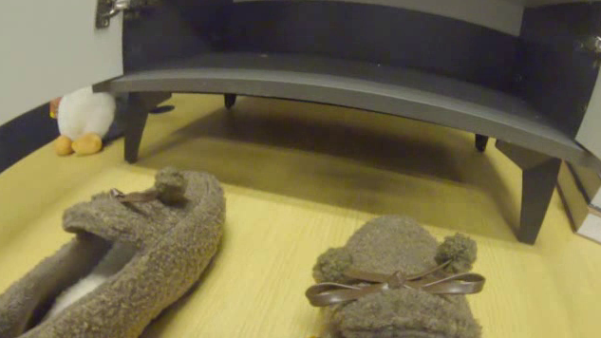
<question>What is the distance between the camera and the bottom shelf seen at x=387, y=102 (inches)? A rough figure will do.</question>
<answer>I'd say 8 in.</answer>
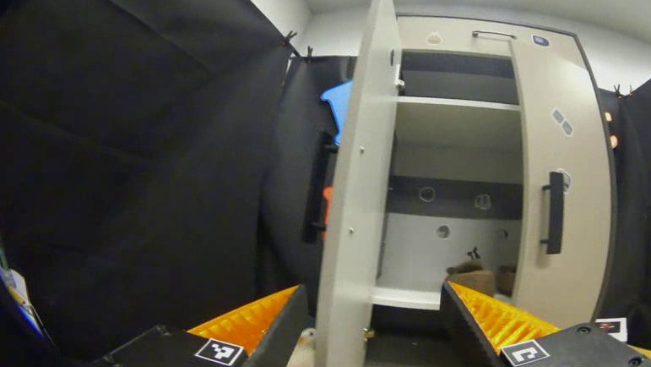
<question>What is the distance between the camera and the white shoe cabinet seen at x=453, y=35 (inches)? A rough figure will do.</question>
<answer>I'd say 20 in.</answer>
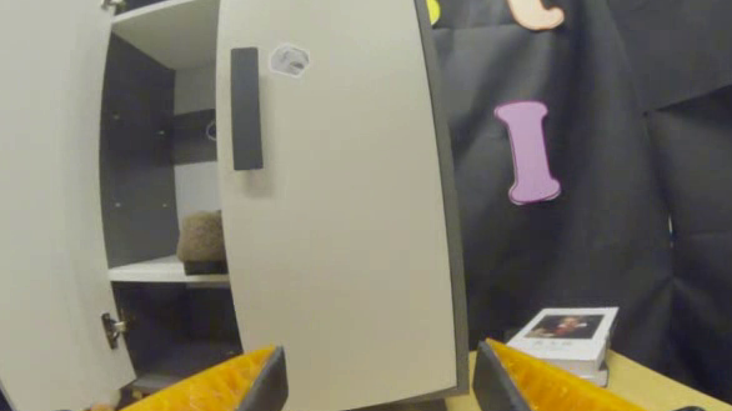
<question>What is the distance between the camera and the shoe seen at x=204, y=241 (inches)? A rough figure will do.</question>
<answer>I'd say 18 in.</answer>
